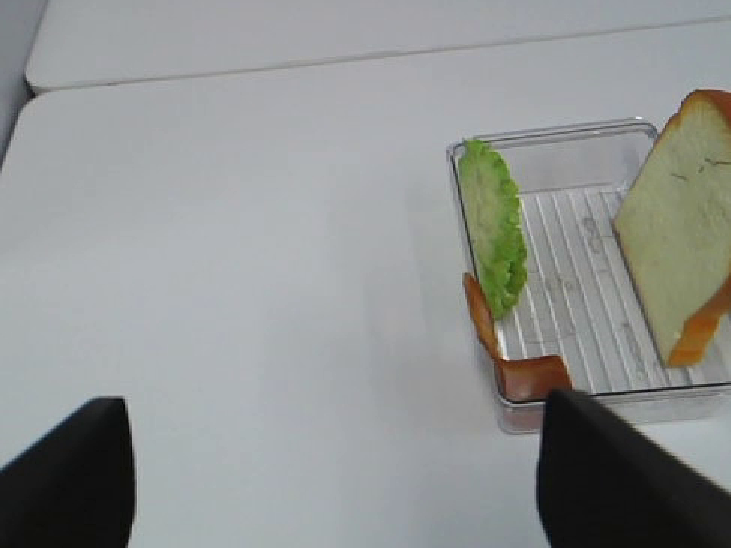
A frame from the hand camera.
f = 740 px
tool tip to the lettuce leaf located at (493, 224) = 32 centimeters
